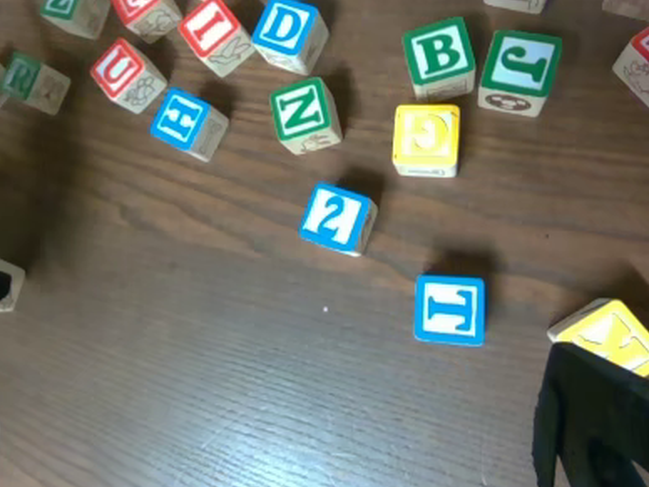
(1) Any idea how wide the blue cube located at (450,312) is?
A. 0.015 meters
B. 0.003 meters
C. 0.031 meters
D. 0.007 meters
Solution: C. 0.031 meters
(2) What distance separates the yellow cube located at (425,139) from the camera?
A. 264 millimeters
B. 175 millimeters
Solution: A. 264 millimeters
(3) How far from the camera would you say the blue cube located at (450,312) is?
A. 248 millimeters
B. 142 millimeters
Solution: A. 248 millimeters
